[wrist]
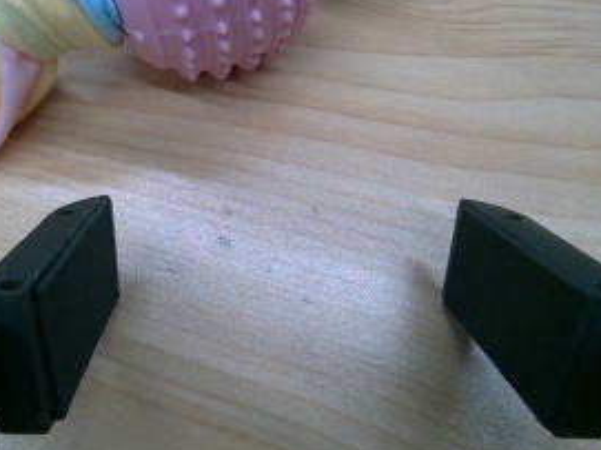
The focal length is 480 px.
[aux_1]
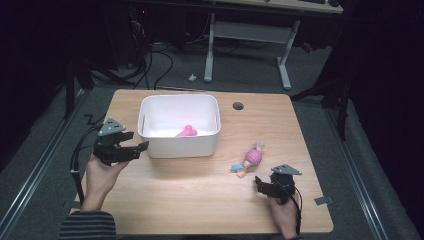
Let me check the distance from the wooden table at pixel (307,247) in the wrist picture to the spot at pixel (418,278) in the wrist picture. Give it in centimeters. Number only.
2.5
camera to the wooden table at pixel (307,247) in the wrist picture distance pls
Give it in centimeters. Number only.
11.0
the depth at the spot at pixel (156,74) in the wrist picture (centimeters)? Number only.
12.9
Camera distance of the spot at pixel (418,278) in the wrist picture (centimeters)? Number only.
11.0
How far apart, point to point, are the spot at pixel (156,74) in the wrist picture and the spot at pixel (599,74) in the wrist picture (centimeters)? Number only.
12.4
